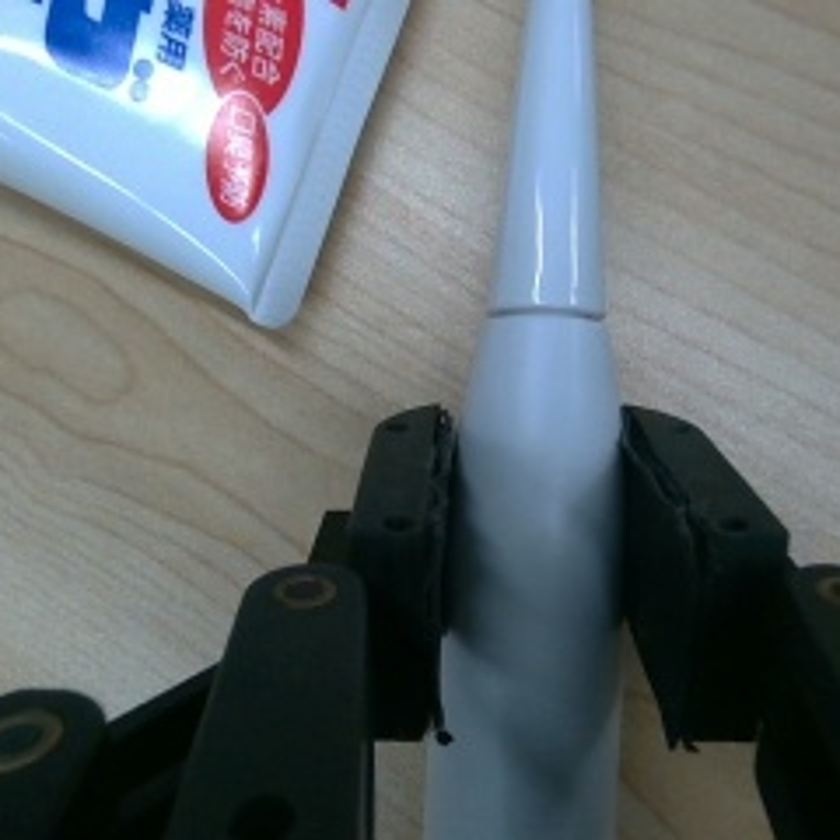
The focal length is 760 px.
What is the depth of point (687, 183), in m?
0.110
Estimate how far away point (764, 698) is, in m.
0.073
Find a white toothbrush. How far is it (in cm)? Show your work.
Location: (540, 351)
Edge pixels: (459, 417), (616, 425)
Span in the image = √((616 − 459)² + (425 − 417)²) = 157 px
Actual span ≈ 1.8 cm
Depth = focal length × actual span ÷ span in the image = 760 × 1.8 ÷ 157 = 8.7 cm
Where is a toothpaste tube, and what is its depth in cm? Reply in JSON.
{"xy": [127, 106], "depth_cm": 9.6}
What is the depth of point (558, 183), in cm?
8.5
